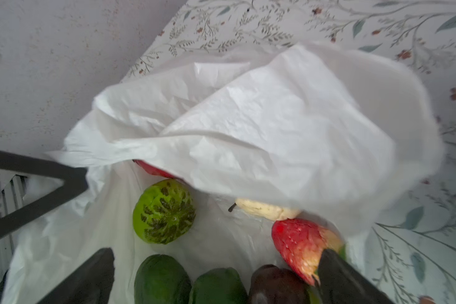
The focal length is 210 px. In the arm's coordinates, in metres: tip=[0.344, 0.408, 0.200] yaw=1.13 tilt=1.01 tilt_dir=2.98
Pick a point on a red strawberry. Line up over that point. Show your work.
Red strawberry: at (299, 248)
Where the gripper would land: (275, 259)
Offset right in the image ≈ 0.029 m
Offset up in the image ≈ 0.008 m
Image right, in the arm's axes = (cos(yaw), sin(yaw)) = (cos(1.13), sin(1.13)) = (0.427, 0.904)
Image up, in the arm's axes = (-sin(yaw), cos(yaw)) = (-0.904, 0.427)
Move = offset right × image right + offset up × image up = 0.029 × (0.427, 0.904) + 0.008 × (-0.904, 0.427) = (0.005, 0.030) m
Goal = tip + move = (0.344, 0.408) + (0.005, 0.030) = (0.349, 0.438) m
Distance to move = √(0.005² + 0.030²) = 0.030 m
Lined up to begin with (within 0.02 m)? 0.030 ≥ 0.02, so no
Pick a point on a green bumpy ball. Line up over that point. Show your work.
Green bumpy ball: at (164, 211)
Where the gripper would land: (275, 259)
Offset right in the image ≈ -0.110 m
Offset up in the image ≈ 0.046 m
Image right, in the arm's axes = (cos(yaw), sin(yaw)) = (cos(1.13), sin(1.13)) = (0.427, 0.904)
Image up, in the arm's axes = (-sin(yaw), cos(yaw)) = (-0.904, 0.427)
Move = offset right × image right + offset up × image up = -0.110 × (0.427, 0.904) + 0.046 × (-0.904, 0.427) = (-0.089, -0.080) m
Goal = tip + move = (0.344, 0.408) + (-0.089, -0.080) = (0.255, 0.328) m
Distance to move = √((-0.089)² + (-0.080)²) = 0.120 m
Lined up to begin with (within 0.02 m)? 0.120 ≥ 0.02, so no
